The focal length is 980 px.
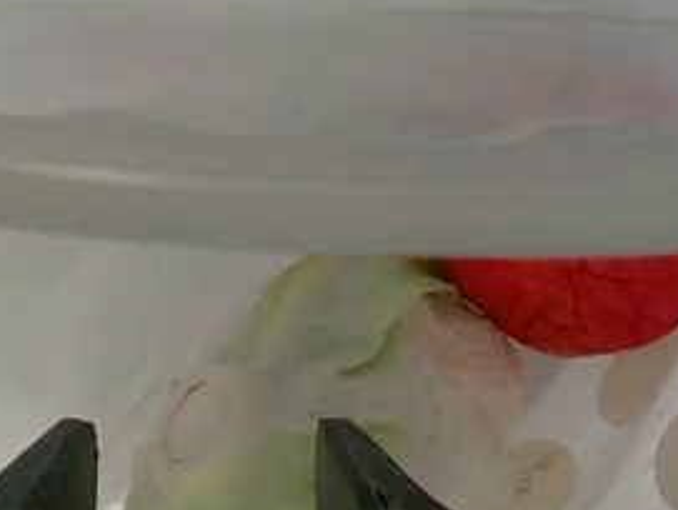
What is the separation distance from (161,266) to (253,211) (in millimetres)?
33

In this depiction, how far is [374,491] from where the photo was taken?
0.363ft

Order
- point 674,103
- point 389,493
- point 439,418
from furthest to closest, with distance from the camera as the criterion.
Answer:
point 674,103 > point 439,418 > point 389,493

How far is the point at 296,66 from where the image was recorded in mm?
279

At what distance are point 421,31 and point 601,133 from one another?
0.182ft

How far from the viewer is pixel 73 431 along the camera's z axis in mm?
130

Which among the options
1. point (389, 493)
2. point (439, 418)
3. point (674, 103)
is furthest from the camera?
point (674, 103)

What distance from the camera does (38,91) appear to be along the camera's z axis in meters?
0.287

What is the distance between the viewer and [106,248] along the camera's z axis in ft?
0.952

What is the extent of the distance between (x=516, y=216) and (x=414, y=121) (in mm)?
38

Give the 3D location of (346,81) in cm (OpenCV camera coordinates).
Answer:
(0.1, -4.8, 27.7)

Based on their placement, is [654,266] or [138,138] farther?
[138,138]

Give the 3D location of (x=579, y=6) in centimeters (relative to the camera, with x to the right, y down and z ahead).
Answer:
(6.3, -6.6, 27.2)

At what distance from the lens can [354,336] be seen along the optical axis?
0.218m

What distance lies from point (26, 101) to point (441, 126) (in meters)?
0.122

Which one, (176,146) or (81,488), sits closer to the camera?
(81,488)

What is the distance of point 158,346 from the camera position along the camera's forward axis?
11.42 inches

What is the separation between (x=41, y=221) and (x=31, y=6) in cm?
6.5

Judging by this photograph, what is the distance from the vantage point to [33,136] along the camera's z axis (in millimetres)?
287

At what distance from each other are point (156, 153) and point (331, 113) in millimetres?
52

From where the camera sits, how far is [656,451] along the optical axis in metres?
0.272

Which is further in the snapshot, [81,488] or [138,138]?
[138,138]

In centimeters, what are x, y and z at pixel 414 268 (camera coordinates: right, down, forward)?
(1.7, 0.3, 23.0)
